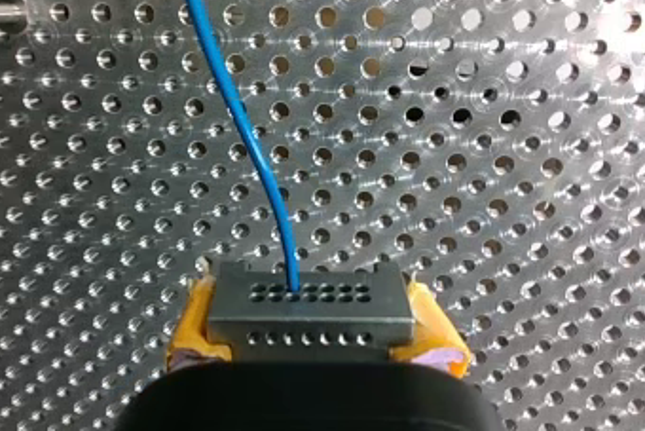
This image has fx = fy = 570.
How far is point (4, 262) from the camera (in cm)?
31.2
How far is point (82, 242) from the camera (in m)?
0.299
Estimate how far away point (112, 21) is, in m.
0.255
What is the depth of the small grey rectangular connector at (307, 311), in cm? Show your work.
Physical span ≈ 4.0 cm
Edge pixels: (211, 311), (410, 311)
Apparent span = 410 − 211 = 199 px
Distance from the camera = focal length × physical span ÷ apparent span = 570 × 4.0 ÷ 199 = 11.5 cm
